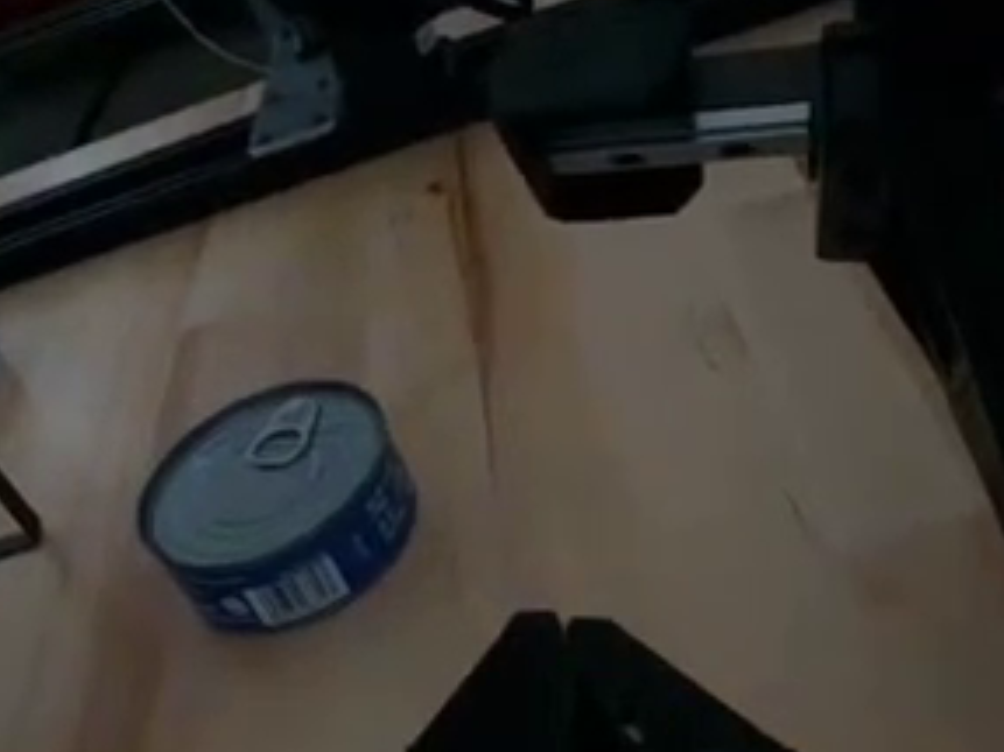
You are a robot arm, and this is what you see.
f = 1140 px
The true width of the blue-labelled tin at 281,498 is 76 millimetres.
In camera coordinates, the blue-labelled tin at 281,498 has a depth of 347 millimetres.
